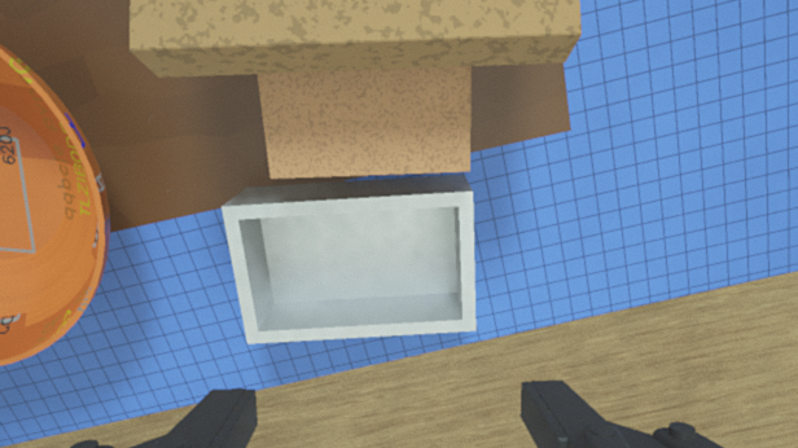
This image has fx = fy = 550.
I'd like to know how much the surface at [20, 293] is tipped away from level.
37°
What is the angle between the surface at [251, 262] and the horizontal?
89°
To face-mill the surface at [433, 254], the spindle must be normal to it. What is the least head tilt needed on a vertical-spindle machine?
0°
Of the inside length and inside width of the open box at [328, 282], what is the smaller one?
6 centimetres
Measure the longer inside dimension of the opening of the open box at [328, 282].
11 centimetres
